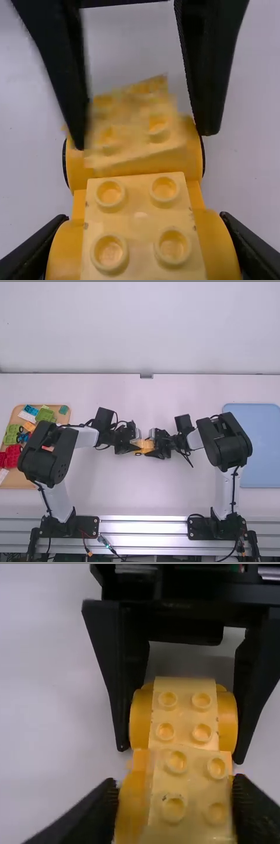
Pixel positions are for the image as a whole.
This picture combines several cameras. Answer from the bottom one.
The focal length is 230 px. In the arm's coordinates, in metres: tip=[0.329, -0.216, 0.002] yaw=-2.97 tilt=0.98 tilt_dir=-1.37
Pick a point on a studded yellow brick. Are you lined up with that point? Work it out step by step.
Studded yellow brick: pixel (184, 798)
Spot straight below the gripper: (175, 788)
Offset right in the image ≈ 0.004 m
Offset up in the image ≈ -0.006 m
Image right, in the arm's axes = (cos(yaw), sin(yaw)) = (cos(-2.97), sin(-2.97)) = (-0.985, -0.171)
Image up, in the arm's axes = (-sin(yaw), cos(yaw)) = (0.171, -0.985)
Move = offset right * image right + offset up * image up = 0.004 * (-0.985, -0.171) + (-0.006) * (0.171, -0.985) = (-0.005, 0.005) m
New position = tip + move = (0.329, -0.216) + (-0.005, 0.005) = (0.324, -0.211) m
Distance to move = sqrt((-0.005)^2 + 0.005^2) = 0.007 m
Lined up (within 0.02 m)? 0.007 < 0.02, so yes
